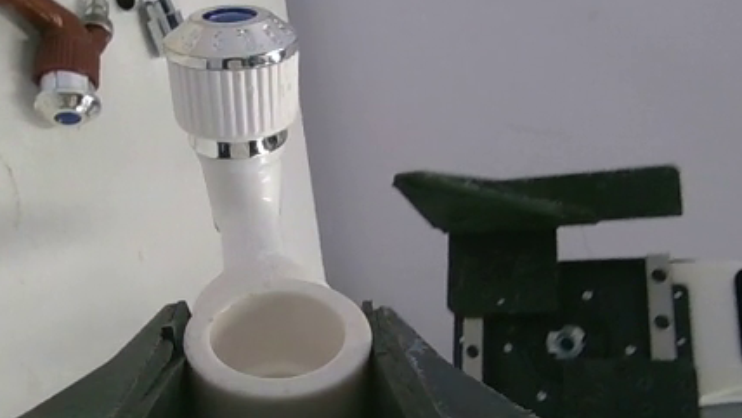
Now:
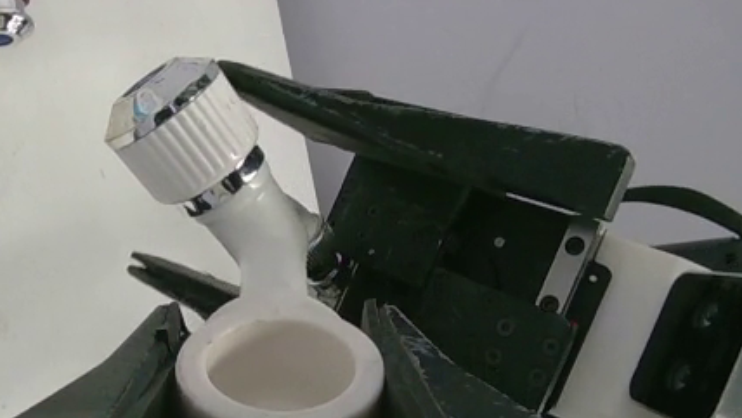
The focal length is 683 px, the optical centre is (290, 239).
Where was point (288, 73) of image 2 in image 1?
[311, 187]
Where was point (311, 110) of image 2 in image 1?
moved
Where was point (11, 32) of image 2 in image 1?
[80, 111]
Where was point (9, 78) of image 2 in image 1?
[69, 156]
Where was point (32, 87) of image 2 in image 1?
[87, 167]
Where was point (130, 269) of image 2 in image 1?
moved
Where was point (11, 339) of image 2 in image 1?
hidden
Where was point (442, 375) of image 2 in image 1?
on the gripper
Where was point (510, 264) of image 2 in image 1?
moved
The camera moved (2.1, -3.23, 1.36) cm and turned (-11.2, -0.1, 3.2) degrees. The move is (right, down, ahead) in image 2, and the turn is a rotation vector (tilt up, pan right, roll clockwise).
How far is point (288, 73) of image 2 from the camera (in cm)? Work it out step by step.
Match in image 1: (311, 187)
Lens distortion: small
With the camera's turn undone = (311, 187) rotated by (11.2, 0.1, -3.2) degrees = (306, 48)
Disparity in y = 48 - 73 = -25 px
Pixels from centre = 48 - 239 = -191 px
Depth = (focal length * move down - pixels from centre * move ahead) / disparity = (683 * (-3.23) - (-191) * 1.36) / (-25) = (-2206.09 - (-259.76)) / (-25) = -1946.33 / (-25) = 77.9 cm
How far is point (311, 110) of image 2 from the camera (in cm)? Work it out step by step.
Match in image 1: it moved, so can't triangulate
Depth ~ 20.2 cm
